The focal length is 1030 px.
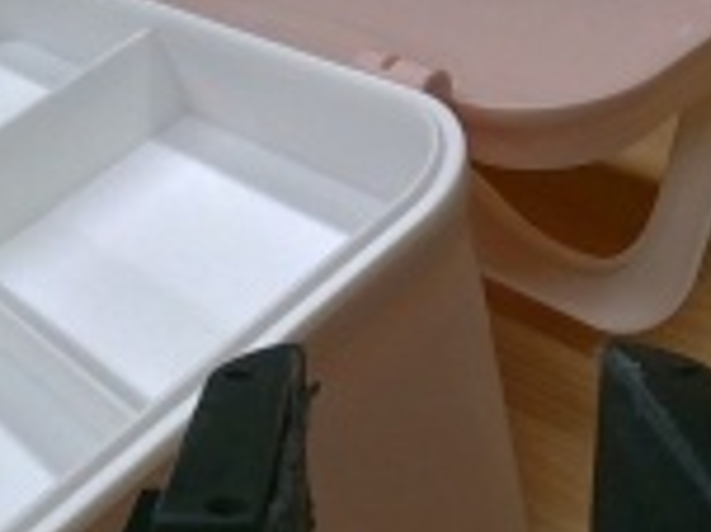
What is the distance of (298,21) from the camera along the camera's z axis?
0.305m

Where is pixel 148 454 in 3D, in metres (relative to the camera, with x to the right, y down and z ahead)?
(-0.029, 0.026, 0.141)

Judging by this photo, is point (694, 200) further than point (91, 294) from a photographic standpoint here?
Yes

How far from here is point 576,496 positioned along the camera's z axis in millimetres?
270

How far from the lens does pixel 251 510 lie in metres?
0.072

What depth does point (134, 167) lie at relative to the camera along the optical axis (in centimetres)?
24.6

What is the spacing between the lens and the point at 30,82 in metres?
0.289

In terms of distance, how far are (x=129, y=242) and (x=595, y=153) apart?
0.331 ft

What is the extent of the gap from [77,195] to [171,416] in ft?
0.376

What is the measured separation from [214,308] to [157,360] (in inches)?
0.62

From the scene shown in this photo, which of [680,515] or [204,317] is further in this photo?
[204,317]

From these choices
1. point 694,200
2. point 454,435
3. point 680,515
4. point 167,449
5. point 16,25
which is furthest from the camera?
point 16,25

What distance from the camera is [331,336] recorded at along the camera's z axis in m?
0.163

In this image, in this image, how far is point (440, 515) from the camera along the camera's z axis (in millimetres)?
211

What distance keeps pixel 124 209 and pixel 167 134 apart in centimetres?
2.7

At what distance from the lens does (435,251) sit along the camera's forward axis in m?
0.175

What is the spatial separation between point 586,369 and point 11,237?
166mm

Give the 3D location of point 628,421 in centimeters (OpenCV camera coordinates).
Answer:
(2.4, 1.4, 8.9)

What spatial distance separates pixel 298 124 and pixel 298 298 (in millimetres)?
72

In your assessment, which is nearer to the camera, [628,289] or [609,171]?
[628,289]

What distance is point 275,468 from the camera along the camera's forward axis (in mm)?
79

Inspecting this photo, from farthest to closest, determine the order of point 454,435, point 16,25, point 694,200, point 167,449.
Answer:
point 16,25, point 694,200, point 454,435, point 167,449

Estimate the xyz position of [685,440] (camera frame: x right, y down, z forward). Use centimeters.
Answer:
(2.6, 1.4, 7.9)
